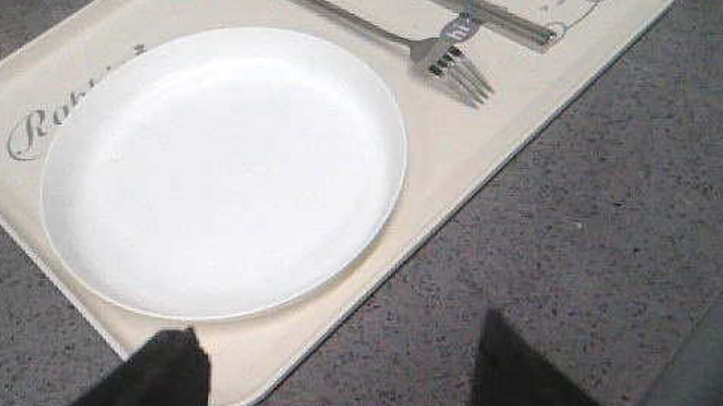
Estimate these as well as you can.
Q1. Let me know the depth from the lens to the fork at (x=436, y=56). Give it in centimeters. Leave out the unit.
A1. 39.7

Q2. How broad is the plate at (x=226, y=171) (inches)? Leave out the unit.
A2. 7.1

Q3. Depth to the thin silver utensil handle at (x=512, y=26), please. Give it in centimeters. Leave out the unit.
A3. 42.5

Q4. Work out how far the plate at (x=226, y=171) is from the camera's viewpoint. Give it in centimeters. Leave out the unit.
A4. 38.2

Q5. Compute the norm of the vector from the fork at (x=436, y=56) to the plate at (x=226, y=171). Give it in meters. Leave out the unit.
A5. 0.129

